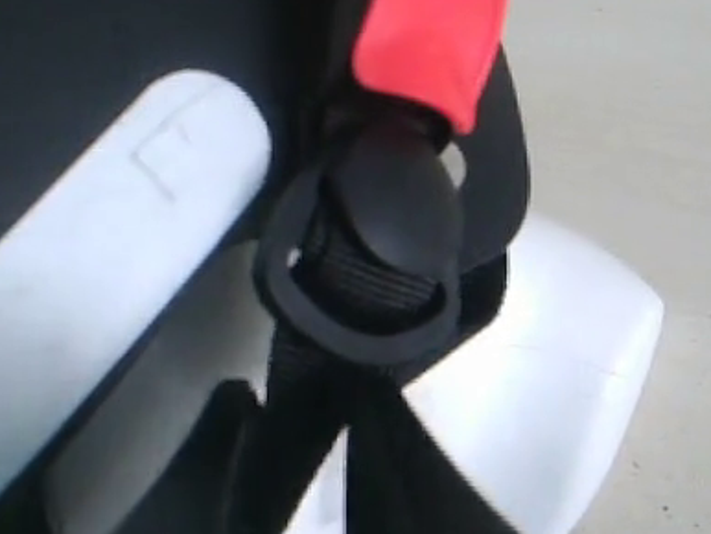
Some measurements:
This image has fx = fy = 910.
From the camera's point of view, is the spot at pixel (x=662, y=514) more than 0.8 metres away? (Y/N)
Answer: N.
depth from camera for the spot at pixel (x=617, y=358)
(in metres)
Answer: 0.377
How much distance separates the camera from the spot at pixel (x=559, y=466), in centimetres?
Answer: 37.0
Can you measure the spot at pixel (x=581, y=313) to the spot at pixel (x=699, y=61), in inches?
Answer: 5.4
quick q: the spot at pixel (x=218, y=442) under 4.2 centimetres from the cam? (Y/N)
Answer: N.
